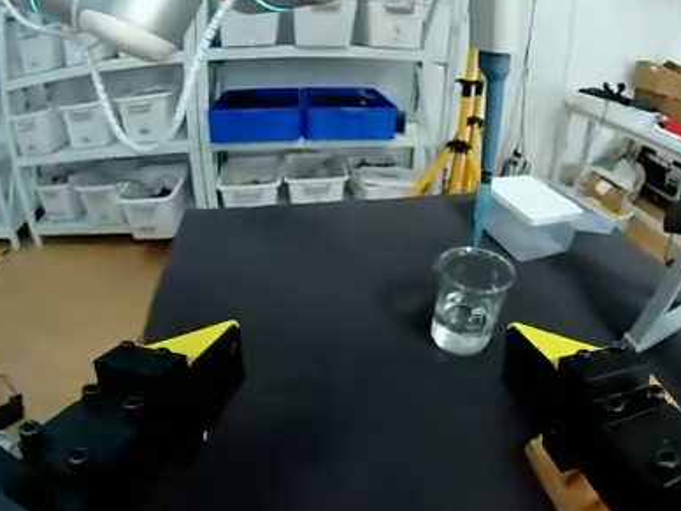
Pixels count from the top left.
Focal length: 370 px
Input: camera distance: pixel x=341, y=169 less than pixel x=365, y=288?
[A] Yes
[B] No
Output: [B] No
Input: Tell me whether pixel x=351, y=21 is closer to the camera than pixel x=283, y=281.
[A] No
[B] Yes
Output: [A] No
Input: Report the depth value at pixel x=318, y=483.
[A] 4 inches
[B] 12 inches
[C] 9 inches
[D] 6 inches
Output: [C] 9 inches
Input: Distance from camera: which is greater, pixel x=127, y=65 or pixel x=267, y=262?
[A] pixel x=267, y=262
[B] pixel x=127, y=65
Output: [B] pixel x=127, y=65
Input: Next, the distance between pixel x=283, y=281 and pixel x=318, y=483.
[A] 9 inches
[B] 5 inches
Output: [A] 9 inches
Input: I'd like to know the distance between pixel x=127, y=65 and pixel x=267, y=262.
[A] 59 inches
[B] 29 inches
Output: [A] 59 inches
